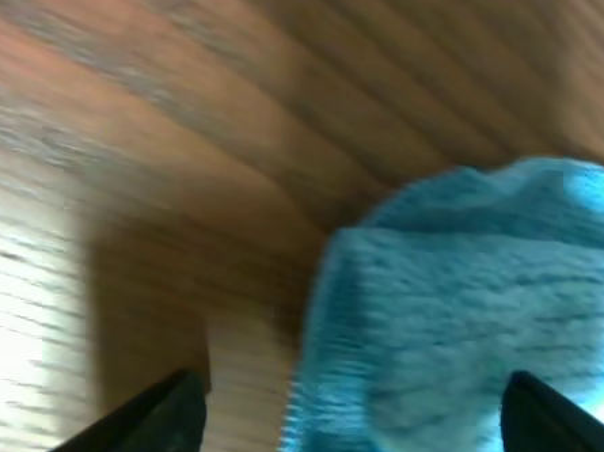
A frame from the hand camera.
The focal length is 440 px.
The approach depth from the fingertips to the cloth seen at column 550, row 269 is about 3.9 cm.
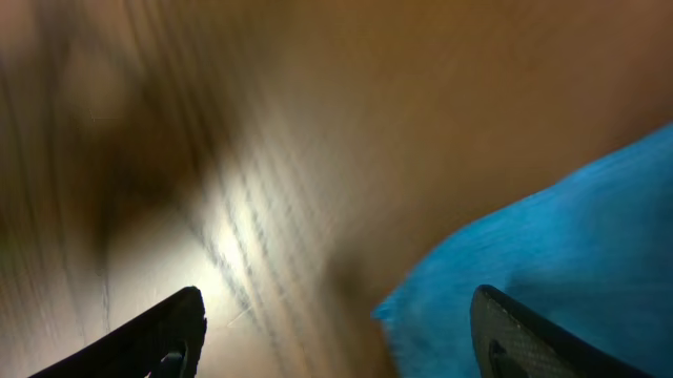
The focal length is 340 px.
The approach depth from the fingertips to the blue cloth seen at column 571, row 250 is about 3.5 cm.
